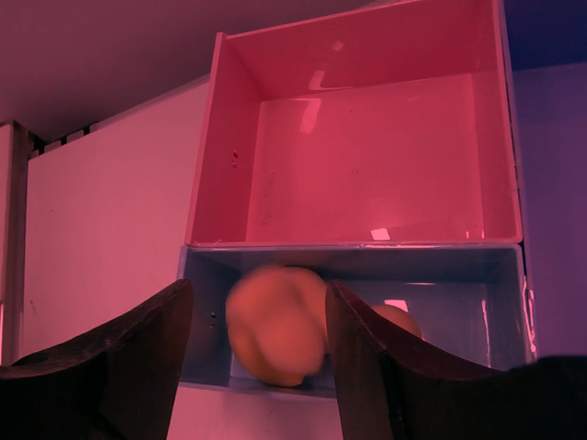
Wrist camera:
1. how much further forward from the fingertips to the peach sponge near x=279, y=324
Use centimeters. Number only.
2.1
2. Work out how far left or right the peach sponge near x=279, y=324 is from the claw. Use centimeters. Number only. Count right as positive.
0.9
